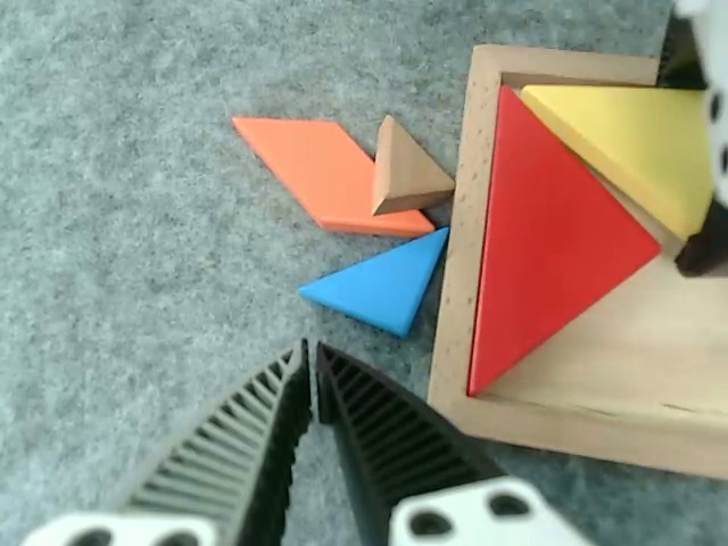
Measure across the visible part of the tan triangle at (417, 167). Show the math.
Real span ≈ 2.1 cm
Edges: (374, 165), (442, 169)
Span in pixels = √((442 − 374)² + (169 − 165)²) = 68 px
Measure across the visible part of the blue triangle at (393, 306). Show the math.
Real span ≈ 2.5 cm
Edges: (373, 257), (405, 335)
Span in pixels = √((405 − 373)² + (335 − 257)²) = 84 px
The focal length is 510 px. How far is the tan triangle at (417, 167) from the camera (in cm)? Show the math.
Distance from the camera = focal length × real span ÷ span in pixels = 510 × 2.1 ÷ 68 = 15.8 cm
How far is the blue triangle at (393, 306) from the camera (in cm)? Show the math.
Distance from the camera = focal length × real span ÷ span in pixels = 510 × 2.5 ÷ 84 = 15.2 cm
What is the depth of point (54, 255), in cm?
17.0
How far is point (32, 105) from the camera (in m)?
0.185
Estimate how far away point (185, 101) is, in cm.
18.0
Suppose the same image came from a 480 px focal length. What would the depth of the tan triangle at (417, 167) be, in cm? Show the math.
Distance from the camera = focal length × real span ÷ span in pixels = 480 × 2.1 ÷ 68 = 14.8 cm
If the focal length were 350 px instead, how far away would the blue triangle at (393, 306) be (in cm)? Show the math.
Distance from the camera = focal length × real span ÷ span in pixels = 350 × 2.5 ÷ 84 = 10.4 cm
